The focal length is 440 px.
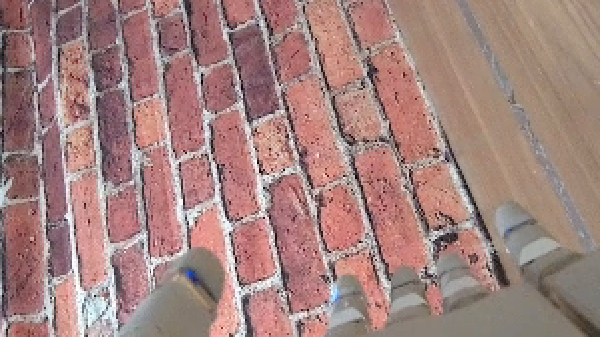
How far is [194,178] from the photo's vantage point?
73.9cm

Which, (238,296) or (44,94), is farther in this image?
(44,94)

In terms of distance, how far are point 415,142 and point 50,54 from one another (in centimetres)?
76.1

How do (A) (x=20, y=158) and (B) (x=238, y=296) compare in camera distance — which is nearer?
(B) (x=238, y=296)

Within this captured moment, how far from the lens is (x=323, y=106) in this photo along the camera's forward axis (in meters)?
0.71

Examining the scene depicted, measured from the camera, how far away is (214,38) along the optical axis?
0.84m

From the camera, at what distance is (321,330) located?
0.58 m

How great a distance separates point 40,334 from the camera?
0.74 meters

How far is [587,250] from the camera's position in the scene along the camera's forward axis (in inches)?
11.28

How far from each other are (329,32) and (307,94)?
0.11 m

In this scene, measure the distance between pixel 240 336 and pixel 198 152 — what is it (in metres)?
0.29

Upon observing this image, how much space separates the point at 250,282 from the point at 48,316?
1.204 ft

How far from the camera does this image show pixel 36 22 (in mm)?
1017

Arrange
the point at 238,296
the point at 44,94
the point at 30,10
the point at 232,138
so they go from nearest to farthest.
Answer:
the point at 238,296 → the point at 232,138 → the point at 44,94 → the point at 30,10

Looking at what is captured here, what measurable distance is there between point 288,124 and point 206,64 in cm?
20.5

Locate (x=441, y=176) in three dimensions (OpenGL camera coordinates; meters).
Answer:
(0.200, -0.011, -0.606)

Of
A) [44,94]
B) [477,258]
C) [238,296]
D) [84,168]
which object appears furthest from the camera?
[44,94]

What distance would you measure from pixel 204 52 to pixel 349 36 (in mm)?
267

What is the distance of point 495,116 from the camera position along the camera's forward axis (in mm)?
389

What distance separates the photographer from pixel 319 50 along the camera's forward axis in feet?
2.46

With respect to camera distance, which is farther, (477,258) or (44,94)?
(44,94)

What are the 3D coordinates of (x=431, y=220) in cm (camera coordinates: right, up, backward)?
(18.2, -6.6, -58.9)

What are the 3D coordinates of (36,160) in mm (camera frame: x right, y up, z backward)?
(-485, 9, -879)
